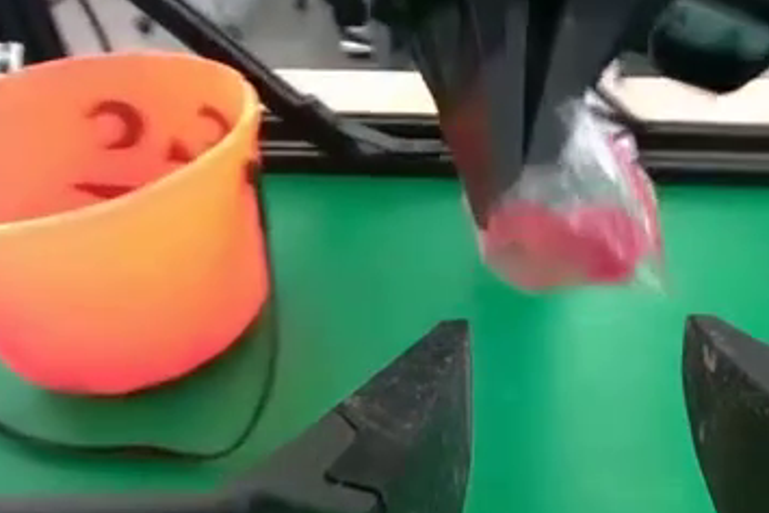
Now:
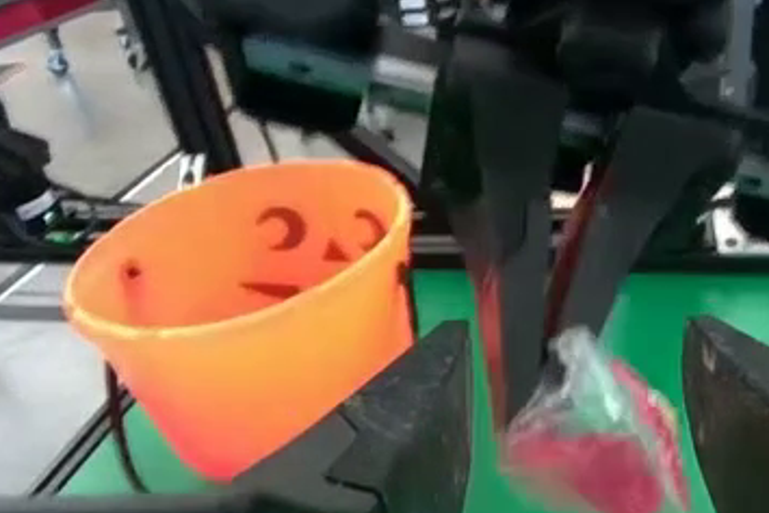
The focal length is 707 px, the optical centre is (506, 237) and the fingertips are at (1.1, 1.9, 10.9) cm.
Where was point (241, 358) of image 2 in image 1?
[71, 255]
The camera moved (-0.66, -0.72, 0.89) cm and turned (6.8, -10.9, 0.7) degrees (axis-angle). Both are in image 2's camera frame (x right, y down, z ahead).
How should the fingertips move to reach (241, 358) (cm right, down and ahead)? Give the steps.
In image 1: (71, 255)
Lens distortion: small
With the camera's turn undone = (71, 255) rotated by (-6.8, 10.9, -0.7) degrees = (236, 339)
Disparity in y = 339 - 358 = -19 px
Pixels from centre = 339 - 237 = 102 px
Depth = (focal length · move down - pixels from centre · move ahead) / disparity = (707 · (-0.72) - 102 · 0.89) / (-19) = (-509.04 - 90.78) / (-19) = -599.82 / (-19) = 31.6 cm
Right of the camera = (x - centre x) · depth / focal length = (241 - 506) · 31.6 / 707 = -11.8 cm
Down from the camera = (y - centre y) · depth / focal length = (358 - 237) · 31.6 / 707 = 5.4 cm
From the fingertips = (right, down, depth) - fingertips = (-11.8, 5.4, 31.6) - (1.1, 1.9, 10.9) = (-12.9, 3.5, 20.7) cm
Would closing now pinch that exact spot? no
